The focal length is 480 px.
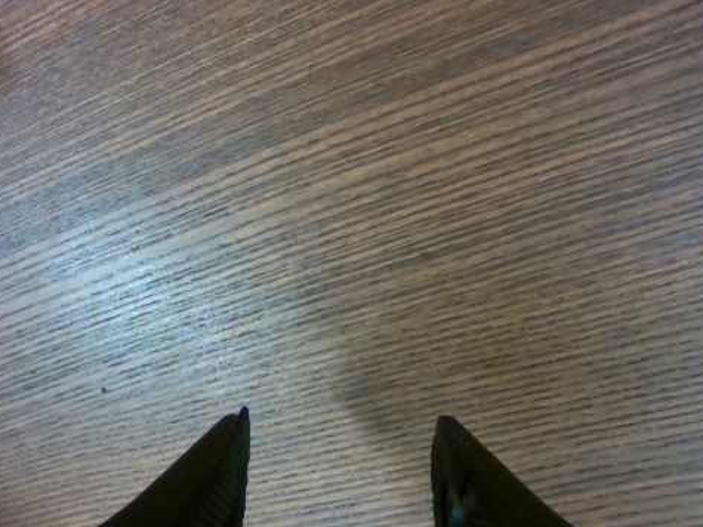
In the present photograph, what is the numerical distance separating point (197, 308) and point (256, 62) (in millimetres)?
66

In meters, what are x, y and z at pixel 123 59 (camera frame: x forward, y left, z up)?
(0.128, 0.062, 0.056)

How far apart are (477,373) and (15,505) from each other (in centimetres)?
14.5

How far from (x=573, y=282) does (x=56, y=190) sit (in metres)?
0.140

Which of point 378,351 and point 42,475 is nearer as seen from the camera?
point 378,351

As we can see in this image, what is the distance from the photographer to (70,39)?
0.432ft

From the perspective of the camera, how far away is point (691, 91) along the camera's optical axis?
0.103 metres

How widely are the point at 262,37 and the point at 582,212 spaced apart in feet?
0.289

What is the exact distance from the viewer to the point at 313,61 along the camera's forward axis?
0.118 m

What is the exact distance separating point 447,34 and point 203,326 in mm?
95

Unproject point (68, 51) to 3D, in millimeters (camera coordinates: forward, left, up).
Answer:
(132, 80, 60)

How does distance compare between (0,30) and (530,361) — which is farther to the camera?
(0,30)

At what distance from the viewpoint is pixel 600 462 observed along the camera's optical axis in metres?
0.111

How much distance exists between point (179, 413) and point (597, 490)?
0.349 feet

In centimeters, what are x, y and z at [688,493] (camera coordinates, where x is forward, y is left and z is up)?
(10.7, -7.5, -5.1)

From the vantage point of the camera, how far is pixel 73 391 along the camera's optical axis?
138 mm

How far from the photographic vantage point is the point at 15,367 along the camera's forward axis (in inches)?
5.56

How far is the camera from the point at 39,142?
13.5 centimetres

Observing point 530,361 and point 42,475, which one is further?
point 42,475

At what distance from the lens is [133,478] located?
135 millimetres

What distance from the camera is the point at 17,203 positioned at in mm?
138
